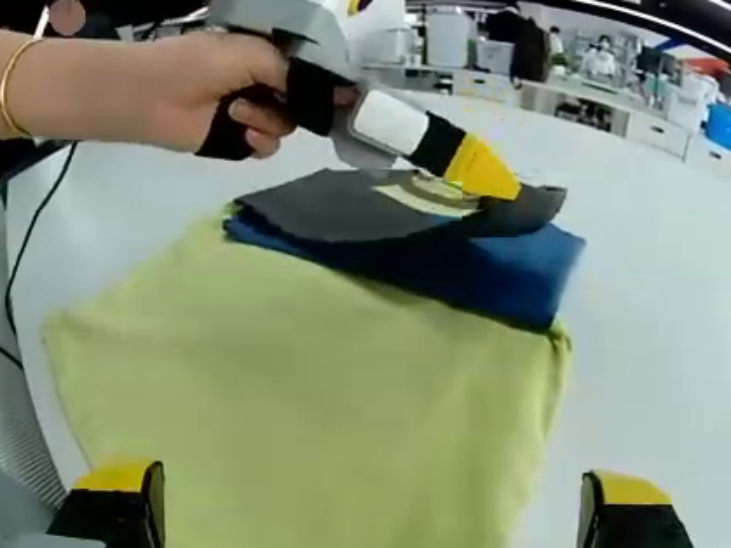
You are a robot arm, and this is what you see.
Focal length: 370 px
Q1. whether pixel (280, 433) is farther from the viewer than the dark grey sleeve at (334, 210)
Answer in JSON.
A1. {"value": false}

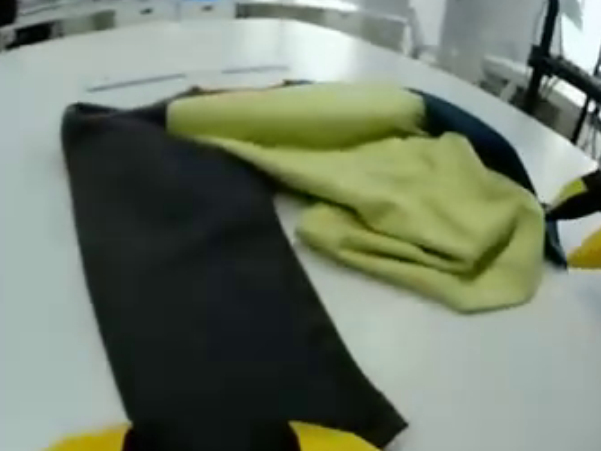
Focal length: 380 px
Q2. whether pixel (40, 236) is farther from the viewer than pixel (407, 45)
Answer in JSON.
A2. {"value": false}

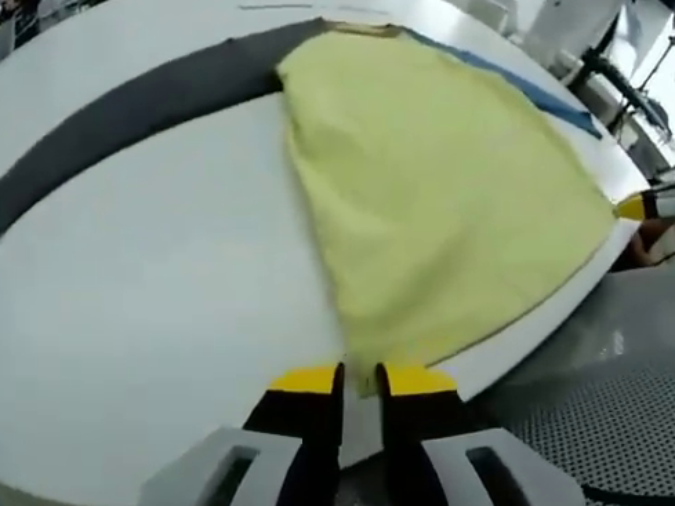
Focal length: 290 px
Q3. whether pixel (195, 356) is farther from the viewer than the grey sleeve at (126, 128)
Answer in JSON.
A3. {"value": false}

